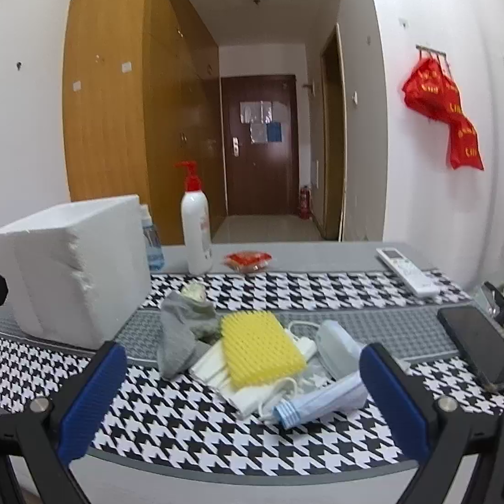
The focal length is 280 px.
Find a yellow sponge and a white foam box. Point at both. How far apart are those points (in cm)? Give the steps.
Yellow sponge: pixel (260, 355), depth ≈ 25.9 cm
White foam box: pixel (71, 264), depth ≈ 26.5 cm
Difference across the image ≈ 22.0 cm
Depth difference = 26.5 - 25.9 = 0.6 cm
Total distance = √(difference across the image² + depth difference²) = √(22.0² + 0.6²) = 22.0 cm
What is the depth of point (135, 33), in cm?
111.5
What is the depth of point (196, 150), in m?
2.407
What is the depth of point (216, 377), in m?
0.266
